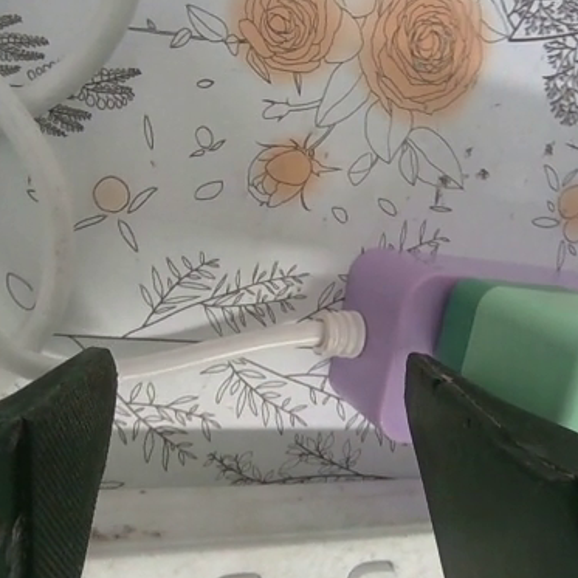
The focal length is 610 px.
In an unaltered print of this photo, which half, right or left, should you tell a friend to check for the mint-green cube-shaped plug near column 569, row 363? right
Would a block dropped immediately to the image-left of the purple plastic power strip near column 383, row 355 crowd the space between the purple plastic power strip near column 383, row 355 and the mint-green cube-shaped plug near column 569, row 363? no
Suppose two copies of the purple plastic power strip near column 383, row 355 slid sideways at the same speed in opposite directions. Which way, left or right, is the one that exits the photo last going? left
